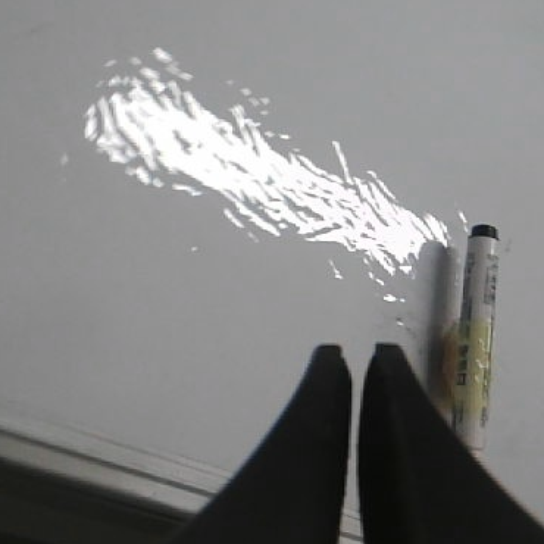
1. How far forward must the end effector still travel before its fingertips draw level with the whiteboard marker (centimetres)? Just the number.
21.5
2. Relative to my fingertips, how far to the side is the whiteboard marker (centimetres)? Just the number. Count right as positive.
6.1
